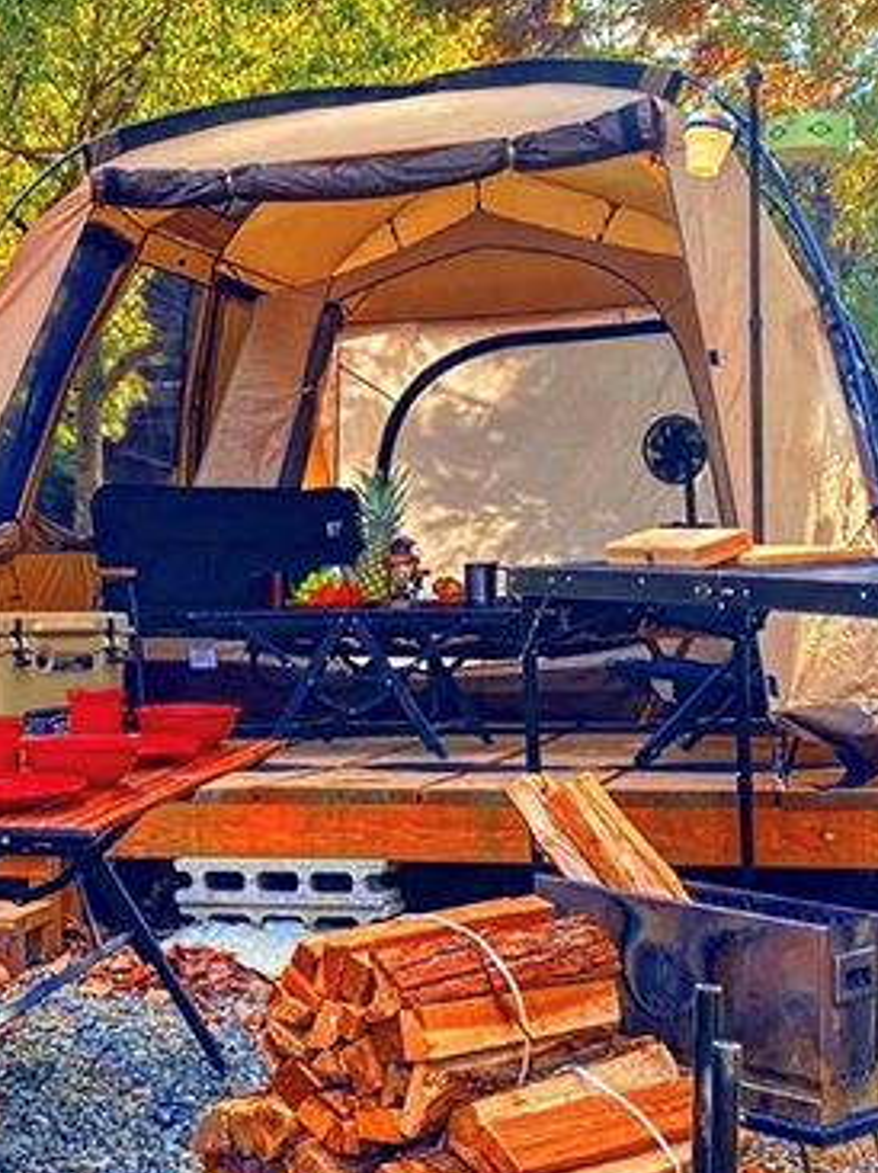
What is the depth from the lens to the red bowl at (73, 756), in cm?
278.3
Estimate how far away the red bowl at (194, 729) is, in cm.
319.3
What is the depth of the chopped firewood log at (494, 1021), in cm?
249.4
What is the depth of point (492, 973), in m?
2.535
